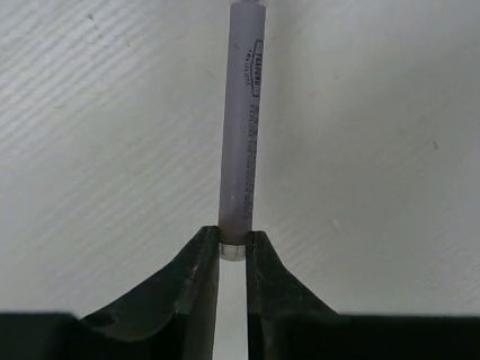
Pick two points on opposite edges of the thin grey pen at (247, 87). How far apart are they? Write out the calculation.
Real size ≈ 1.1 cm
Edge pixels: (225, 86), (260, 89)
Size in pixels = √((260 - 225)² + (89 - 86)²) = 35 px
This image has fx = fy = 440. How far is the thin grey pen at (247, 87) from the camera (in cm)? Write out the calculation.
Distance = focal length × real size / size in pixels = 440 × 1.1 / 35 = 13.8 cm
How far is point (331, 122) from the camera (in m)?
0.178
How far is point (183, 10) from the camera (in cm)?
16.3
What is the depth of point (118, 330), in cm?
6.6
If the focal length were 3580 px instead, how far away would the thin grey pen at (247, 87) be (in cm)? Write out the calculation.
Distance = focal length × real size / size in pixels = 3580 × 1.1 / 35 = 112.5 cm
